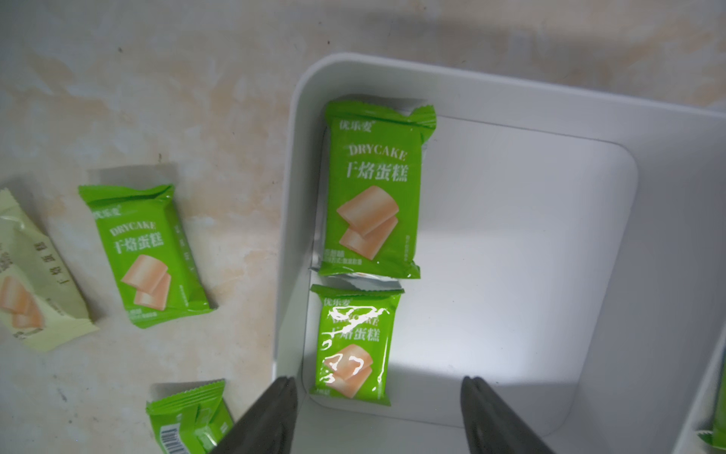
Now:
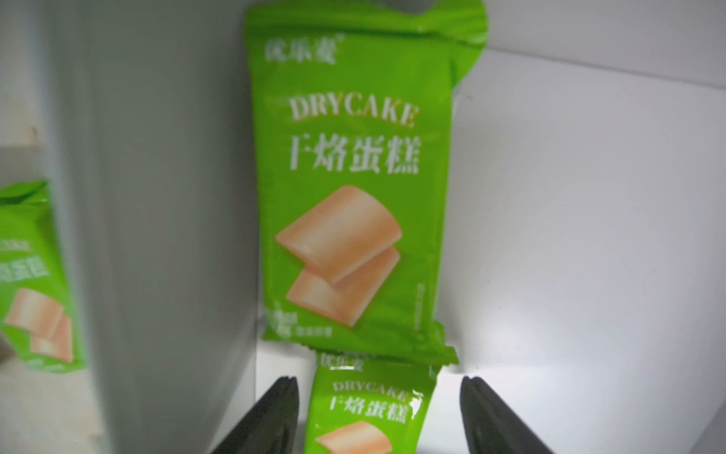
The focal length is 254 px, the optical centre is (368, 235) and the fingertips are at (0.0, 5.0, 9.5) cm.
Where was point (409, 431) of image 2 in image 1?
[382, 345]
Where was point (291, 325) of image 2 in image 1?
[340, 258]
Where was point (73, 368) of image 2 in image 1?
[162, 316]
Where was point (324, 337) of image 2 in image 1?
[357, 265]
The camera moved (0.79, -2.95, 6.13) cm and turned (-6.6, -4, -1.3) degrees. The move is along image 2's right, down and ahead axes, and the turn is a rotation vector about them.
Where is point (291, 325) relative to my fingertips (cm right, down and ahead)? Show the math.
Match in image 1: (340, 258)
Lens distortion: small
Without the rotation = (340, 258) rotated by (6.6, 4, 1.3) degrees = (358, 228)
Disparity in y = 228 − 325 = -97 px
Pixels from centre = 228 − 235 = -7 px
Depth = (focal length × move down − pixels from centre × move ahead) / disparity = (254 × (-2.95) − (-7) × 6.13) / (-97) = (-749.3 − (-42.91)) / (-97) = -706.39 / (-97) = 7.3 cm
Right of the camera ≈ -2.2 cm
Down from the camera ≈ 2.4 cm
From the fingertips = (right, down, depth) − fingertips = (-2.2, 2.4, 7.3) − (0.0, 5.0, 9.5) = (-2.2, -2.6, -2.2) cm
If I closed now, would that point be between the fingertips? no
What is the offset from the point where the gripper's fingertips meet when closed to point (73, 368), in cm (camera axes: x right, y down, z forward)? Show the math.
Match in image 1: (162, 316)
Lens distortion: small
Without the rotation = (162, 316) rotated by (6.6, 4, 1.3) degrees = (194, 277)
Disparity in x = 194 − 73 = 121 px
Pixels from centre = 194 − 368 = -174 px
Depth = (focal length × move right − pixels from centre × move ahead) / disparity = (254 × 0.79 − (-174) × 6.13) / 121 = (200.66 − (-1066.62)) / 121 = 1267.28 / 121 = 10.5 cm
Right of the camera ≈ -12.3 cm
Down from the camera ≈ 5.1 cm
From the fingertips = (right, down, depth) − fingertips = (-12.3, 5.1, 10.5) − (0.0, 5.0, 9.5) = (-12.3, 0.1, 1.0) cm
If I closed now, would that point be between the fingertips? no
